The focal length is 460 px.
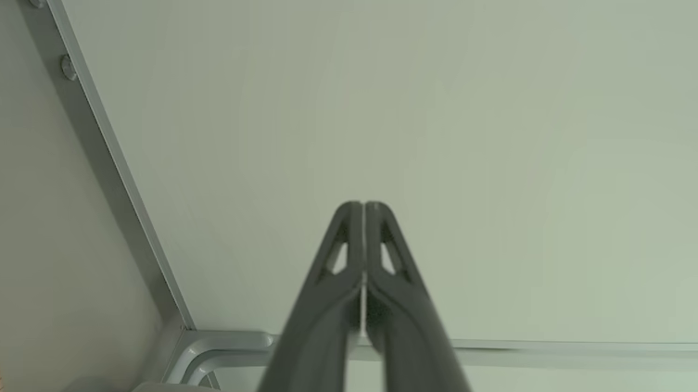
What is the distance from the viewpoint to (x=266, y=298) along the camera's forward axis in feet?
2.846

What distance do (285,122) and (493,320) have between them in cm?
52.2

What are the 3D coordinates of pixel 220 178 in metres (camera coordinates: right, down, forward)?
(-0.199, -0.029, 0.709)

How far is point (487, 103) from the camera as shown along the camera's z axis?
0.582 metres

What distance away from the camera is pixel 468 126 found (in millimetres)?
606

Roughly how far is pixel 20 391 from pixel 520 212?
74.7 centimetres

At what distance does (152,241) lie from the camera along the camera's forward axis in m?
0.803

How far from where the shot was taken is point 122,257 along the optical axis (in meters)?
0.829

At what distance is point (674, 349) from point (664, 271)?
198 millimetres

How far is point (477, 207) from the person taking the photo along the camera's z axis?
0.683 meters

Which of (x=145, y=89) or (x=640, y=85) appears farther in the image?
(x=145, y=89)

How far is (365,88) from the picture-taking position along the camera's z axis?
1.955 feet

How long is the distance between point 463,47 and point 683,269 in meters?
0.501

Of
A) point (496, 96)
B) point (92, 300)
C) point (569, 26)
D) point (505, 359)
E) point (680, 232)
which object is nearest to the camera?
point (569, 26)

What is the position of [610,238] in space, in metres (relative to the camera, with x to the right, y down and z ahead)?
(0.397, 0.064, 0.670)

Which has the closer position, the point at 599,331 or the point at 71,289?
the point at 71,289

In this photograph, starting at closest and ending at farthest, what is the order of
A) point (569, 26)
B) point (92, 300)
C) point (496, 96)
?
point (569, 26)
point (496, 96)
point (92, 300)

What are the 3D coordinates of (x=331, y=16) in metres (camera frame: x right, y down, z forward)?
(-0.019, -0.221, 0.545)

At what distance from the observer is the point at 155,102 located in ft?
2.100

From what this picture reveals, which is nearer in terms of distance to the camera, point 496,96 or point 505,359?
point 496,96

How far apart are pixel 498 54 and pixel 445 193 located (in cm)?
21.9

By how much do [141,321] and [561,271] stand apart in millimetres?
775

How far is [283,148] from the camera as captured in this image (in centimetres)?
66.5
